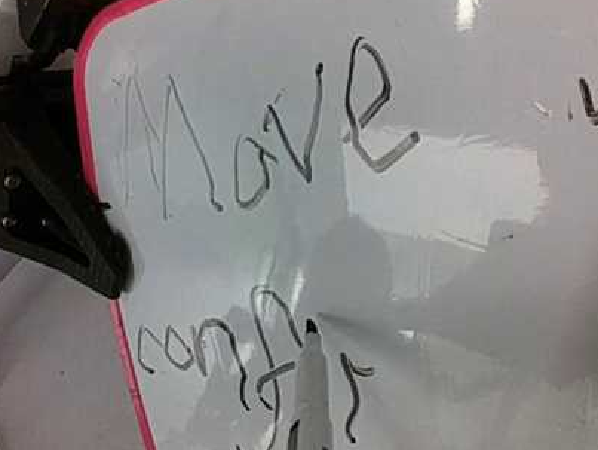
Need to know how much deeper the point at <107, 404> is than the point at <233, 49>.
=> roughly 10 inches
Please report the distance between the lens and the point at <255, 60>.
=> roughly 5 inches
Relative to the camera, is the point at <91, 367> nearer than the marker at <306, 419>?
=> nope
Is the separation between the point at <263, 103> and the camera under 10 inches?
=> yep
